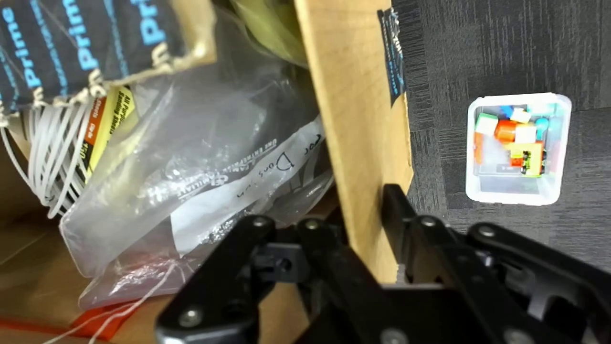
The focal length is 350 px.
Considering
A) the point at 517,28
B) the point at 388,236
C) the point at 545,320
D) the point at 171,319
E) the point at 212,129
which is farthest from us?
the point at 517,28

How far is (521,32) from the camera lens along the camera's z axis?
1014mm

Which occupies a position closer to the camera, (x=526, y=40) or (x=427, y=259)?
(x=427, y=259)

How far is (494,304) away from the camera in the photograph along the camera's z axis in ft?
0.26

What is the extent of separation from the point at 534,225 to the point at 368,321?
1380 mm

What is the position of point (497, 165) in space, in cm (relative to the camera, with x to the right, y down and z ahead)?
(63.2, -2.7, 117.1)

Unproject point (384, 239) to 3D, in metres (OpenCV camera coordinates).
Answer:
(0.037, 0.032, 0.169)

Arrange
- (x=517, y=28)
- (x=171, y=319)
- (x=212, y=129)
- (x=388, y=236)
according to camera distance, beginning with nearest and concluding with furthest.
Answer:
(x=171, y=319) < (x=388, y=236) < (x=212, y=129) < (x=517, y=28)

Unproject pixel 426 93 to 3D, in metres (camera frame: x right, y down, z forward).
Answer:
(0.398, -0.269, 1.183)

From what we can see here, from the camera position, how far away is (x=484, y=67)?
108.6 centimetres

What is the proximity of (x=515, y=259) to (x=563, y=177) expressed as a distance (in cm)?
125.8

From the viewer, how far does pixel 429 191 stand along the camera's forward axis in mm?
1310

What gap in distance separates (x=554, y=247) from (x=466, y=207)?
0.31 meters

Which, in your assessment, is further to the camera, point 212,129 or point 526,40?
point 526,40

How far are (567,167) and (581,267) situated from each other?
4.076 ft

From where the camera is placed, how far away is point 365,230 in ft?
0.41

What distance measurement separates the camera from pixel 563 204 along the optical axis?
1147 mm

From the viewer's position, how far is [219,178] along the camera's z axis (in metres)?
0.21

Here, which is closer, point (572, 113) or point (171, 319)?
point (171, 319)

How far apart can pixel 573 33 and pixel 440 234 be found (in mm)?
1167

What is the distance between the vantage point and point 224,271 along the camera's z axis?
0.321 ft

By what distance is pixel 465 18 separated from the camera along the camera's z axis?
1056 millimetres

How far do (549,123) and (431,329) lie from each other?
3.951ft
